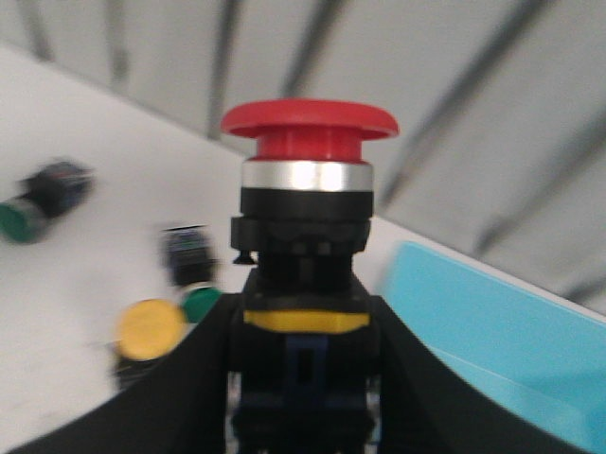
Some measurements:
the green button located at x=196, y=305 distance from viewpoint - 14.2in
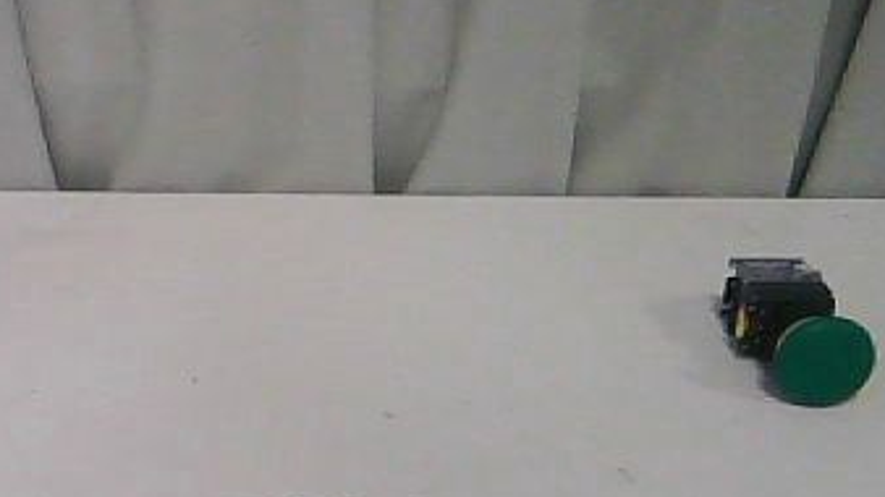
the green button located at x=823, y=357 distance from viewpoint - 19.9in
